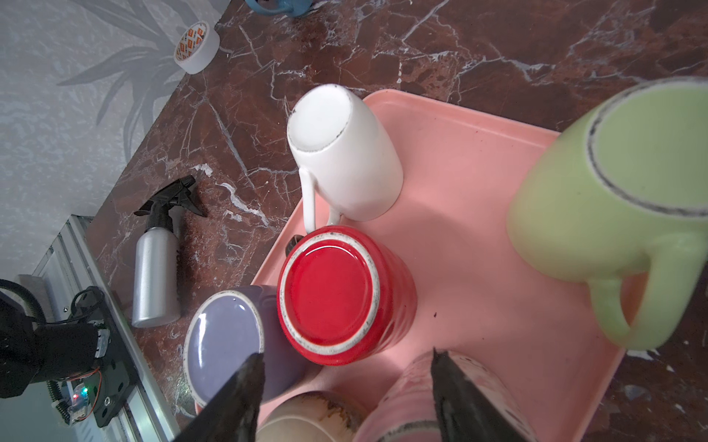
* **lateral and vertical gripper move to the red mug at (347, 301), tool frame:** 0.4cm to the right, then 2.1cm down
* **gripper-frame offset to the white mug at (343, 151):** 0.1cm to the right, then 5.2cm up, then 11.0cm forward
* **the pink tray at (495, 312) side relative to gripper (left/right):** right
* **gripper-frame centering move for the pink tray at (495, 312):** 11.7cm to the right, then 5.5cm down
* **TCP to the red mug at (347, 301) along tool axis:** 5.4cm
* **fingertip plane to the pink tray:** 7.9cm
